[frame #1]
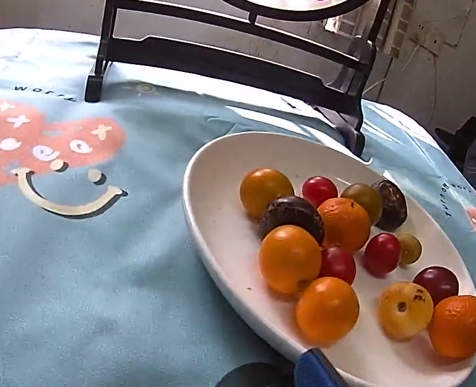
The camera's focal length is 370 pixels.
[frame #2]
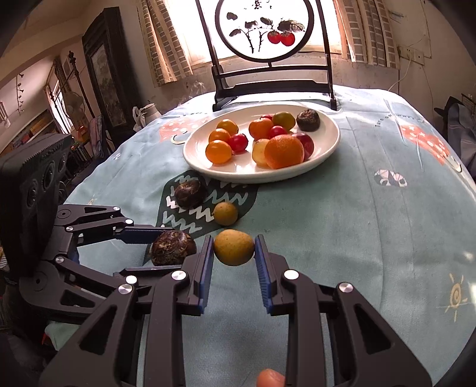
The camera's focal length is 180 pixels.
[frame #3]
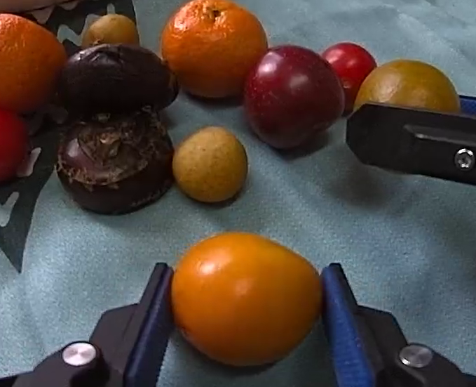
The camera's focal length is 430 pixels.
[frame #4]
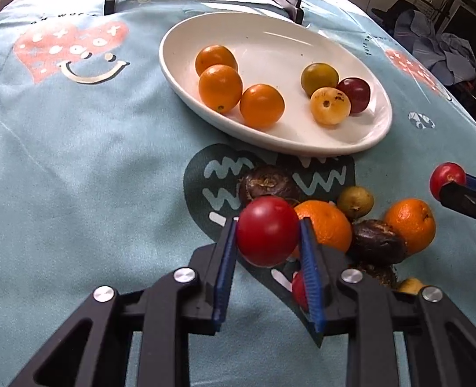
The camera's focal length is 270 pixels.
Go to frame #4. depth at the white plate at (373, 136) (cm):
21.6
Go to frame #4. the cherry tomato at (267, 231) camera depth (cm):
11.0
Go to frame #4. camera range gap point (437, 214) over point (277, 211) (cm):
10.1
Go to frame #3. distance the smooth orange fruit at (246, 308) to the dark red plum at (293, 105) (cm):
7.9
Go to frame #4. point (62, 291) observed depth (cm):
12.9
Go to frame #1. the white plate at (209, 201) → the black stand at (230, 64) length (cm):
26.8
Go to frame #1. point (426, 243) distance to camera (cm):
32.0
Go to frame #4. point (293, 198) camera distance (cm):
17.8
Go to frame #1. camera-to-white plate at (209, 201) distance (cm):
25.5
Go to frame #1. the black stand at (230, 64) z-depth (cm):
45.9
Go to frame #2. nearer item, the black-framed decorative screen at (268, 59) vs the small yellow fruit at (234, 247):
small yellow fruit
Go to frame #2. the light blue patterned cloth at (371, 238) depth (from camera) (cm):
13.2
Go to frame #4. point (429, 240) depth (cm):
17.2
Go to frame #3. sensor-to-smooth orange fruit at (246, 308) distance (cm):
10.2
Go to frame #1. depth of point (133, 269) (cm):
20.2
